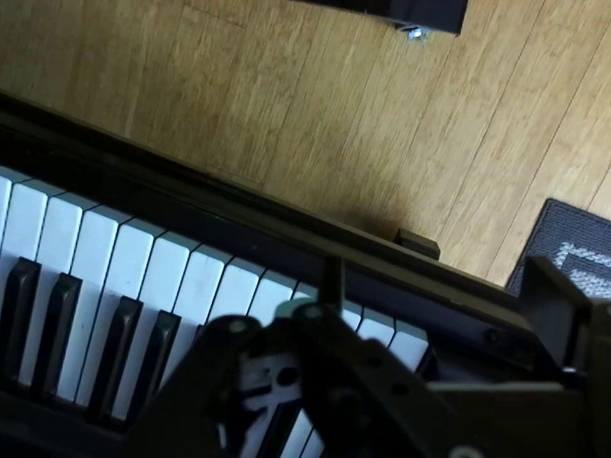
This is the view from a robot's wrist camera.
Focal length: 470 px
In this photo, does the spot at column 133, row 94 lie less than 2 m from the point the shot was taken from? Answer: yes
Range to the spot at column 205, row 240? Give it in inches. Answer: about 12.4 in
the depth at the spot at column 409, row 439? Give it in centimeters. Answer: about 7.1 cm
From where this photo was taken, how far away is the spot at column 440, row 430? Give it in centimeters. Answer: about 7.2 cm
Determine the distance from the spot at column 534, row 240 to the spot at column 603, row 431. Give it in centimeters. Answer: about 102.1 cm
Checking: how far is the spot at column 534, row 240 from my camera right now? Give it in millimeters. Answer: about 983 mm
